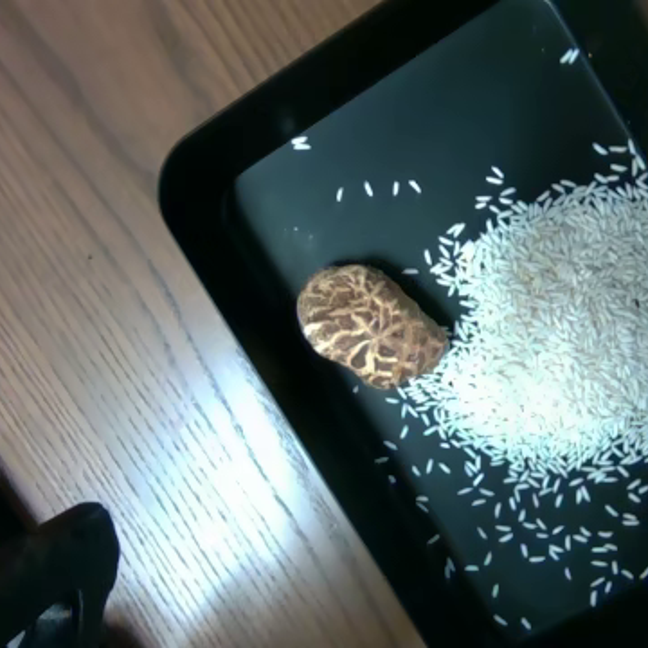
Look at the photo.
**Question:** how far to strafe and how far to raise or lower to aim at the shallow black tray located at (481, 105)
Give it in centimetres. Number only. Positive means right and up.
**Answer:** (3.8, 4.7)

